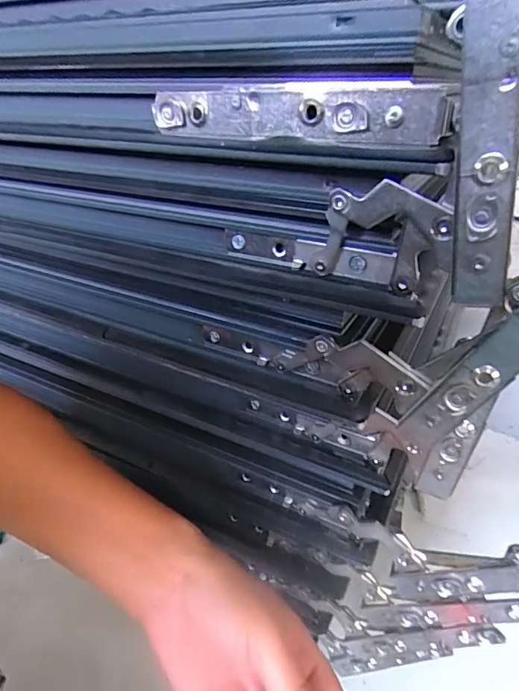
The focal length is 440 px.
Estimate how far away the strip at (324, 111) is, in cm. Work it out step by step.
Edge pixels: (152, 115), (453, 115)
Real size: about 13.8 cm
Size in the image = 453 - 152 = 301 px
Distance from the camera = focal length * real size / size in the image = 440 * 13.8 / 301 = 20.2 cm
